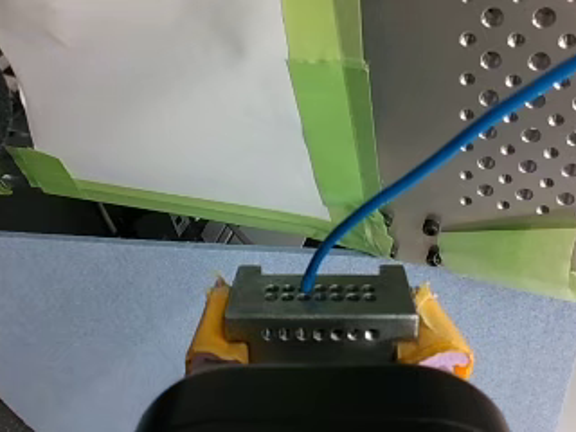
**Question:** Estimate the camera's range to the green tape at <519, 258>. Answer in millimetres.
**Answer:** Around 323 millimetres

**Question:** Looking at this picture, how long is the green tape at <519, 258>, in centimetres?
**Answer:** Around 7.8 centimetres

